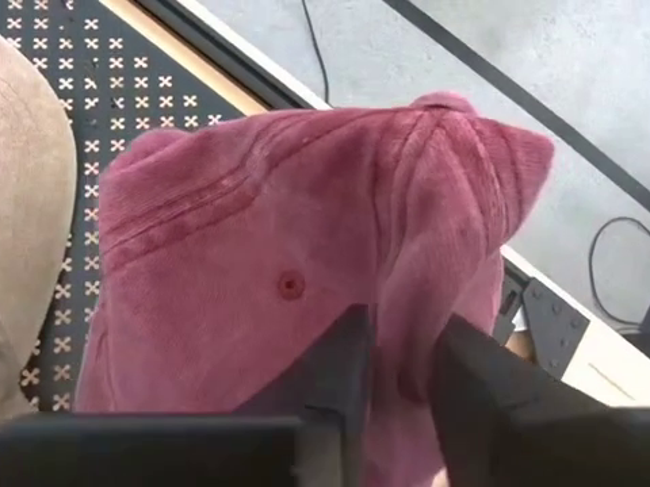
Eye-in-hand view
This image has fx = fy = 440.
pixel (324, 345) distance from lens: 7.9 centimetres.
farther of pixel (169, 73) and pixel (344, 236): Pixel (169, 73).
distance camera to pixel (362, 180): 10.6 centimetres.
pixel (344, 236)–pixel (616, 34) distance: 206.3 centimetres.
spatial distance pixel (324, 345) to pixel (165, 309): 6.8 centimetres.
measured distance pixel (362, 180) to pixel (343, 58): 143.7 centimetres.
pixel (165, 309) z distance from camera: 12.9 centimetres.
